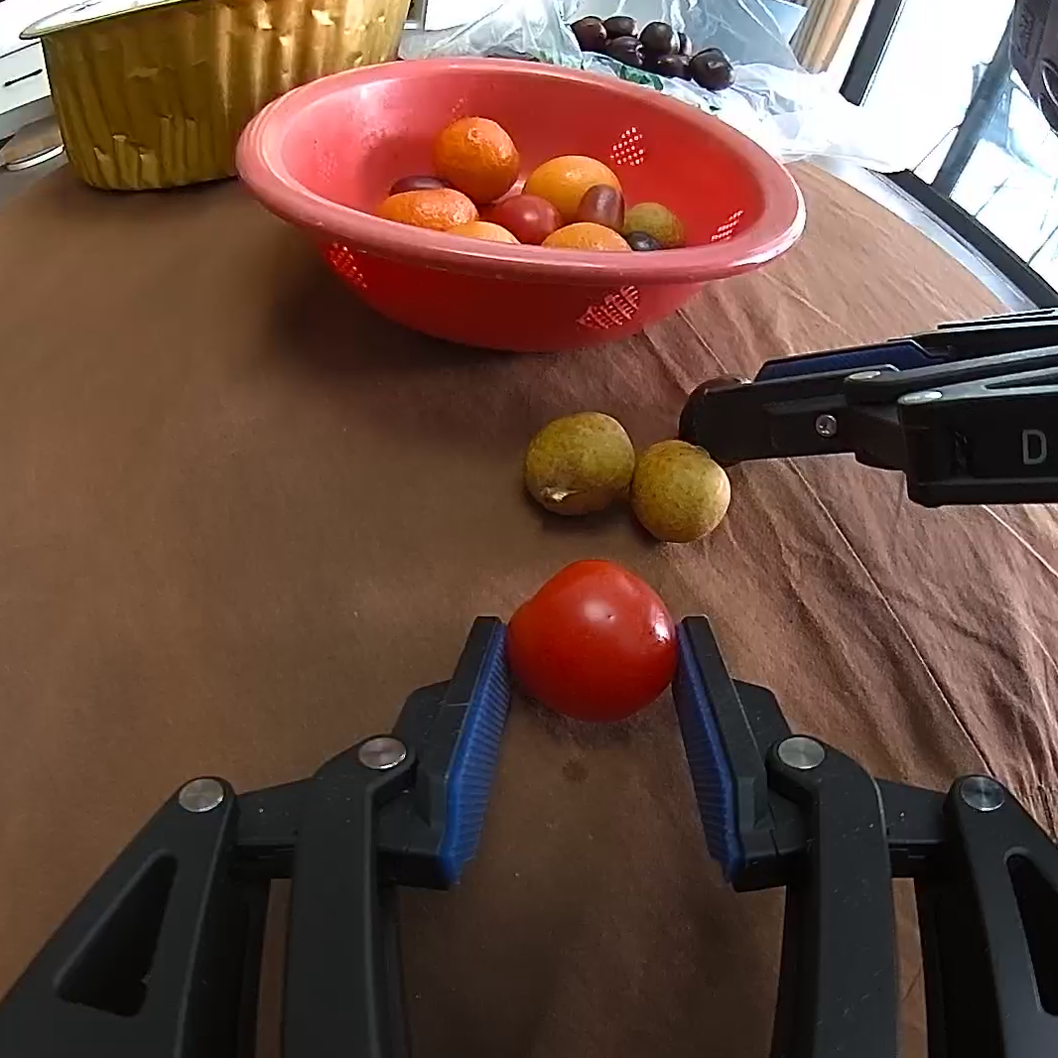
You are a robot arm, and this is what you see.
Grasp planning: width of the yellow-green fruit near <584, 457>?
A. 3 cm
B. 1 cm
C. 5 cm
-> A
Along the viewing direction, how far away is the red plastic bowl?
A. 9 cm
B. 20 cm
-> B
As seen in the photo, which lies farther from the camera: the yellow-green fruit near <584, 457> or the dark purple fruit near <589, 31>?
A. the yellow-green fruit
B. the dark purple fruit
-> B
Find the depth of the gold foil tub.
A. 36 cm
B. 18 cm
-> B
